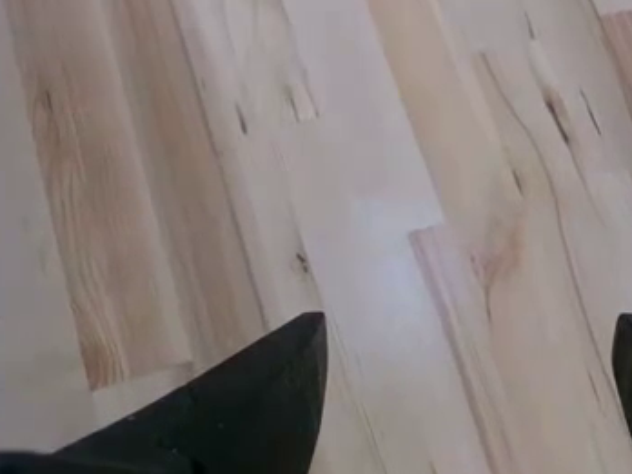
which one closer to camera, the spot at <629, 384> or the spot at <549, 434>?
The spot at <629, 384>.
what depth is the spot at <407, 322> at
In millimeters, please. A rough figure will do.
278 millimetres.
dist the spot at <157, 226> to the spot at <629, 384>? In millimeters, please. A rough figure will do.
238 millimetres.
is the spot at <580, 238> further away than 200 millimetres from cam
Yep.
please estimate depth for the spot at <307, 298>
In millimeters, please. A rough figure will do.
282 millimetres.
how far is the spot at <395, 213> from the spot at <407, 322> in real life
In millimeters, please. A rough figure will do.
55 millimetres.
